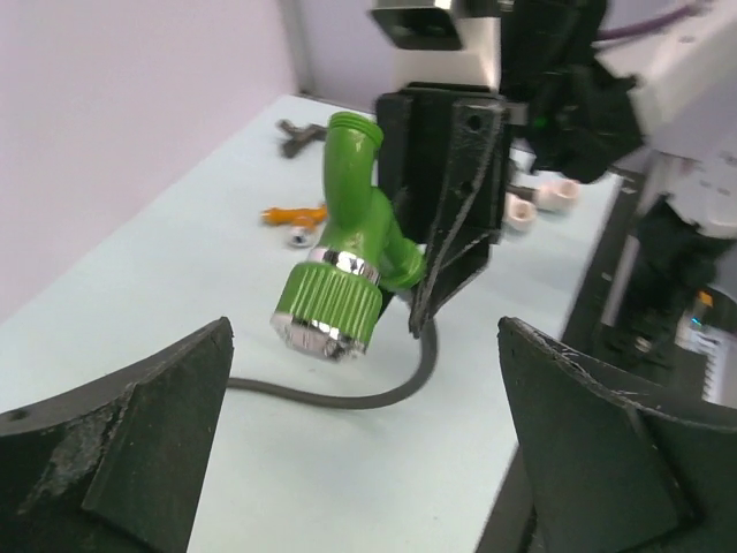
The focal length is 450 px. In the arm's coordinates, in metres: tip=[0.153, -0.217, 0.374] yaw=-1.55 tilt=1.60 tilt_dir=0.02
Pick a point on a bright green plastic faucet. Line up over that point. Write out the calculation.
Bright green plastic faucet: pixel (326, 316)
Where the gripper would land: (411, 550)
Offset right in the picture ~ -0.014 m
Offset up in the picture ~ 0.007 m
Picture right, in the arm's axes = (cos(yaw), sin(yaw)) = (cos(-1.55), sin(-1.55)) = (0.021, -1.000)
Picture up, in the arm's axes = (-sin(yaw), cos(yaw)) = (1.000, 0.021)
Move = offset right * picture right + offset up * picture up = -0.014 * (0.021, -1.000) + 0.007 * (1.000, 0.021) = (0.007, 0.014) m
Target = tip + move = (0.153, -0.217) + (0.007, 0.014) = (0.160, -0.203) m
Length of the move = sqrt(0.007**2 + 0.014**2) = 0.016 m
Already lined up (within 0.02 m)? 0.016 < 0.02, so yes
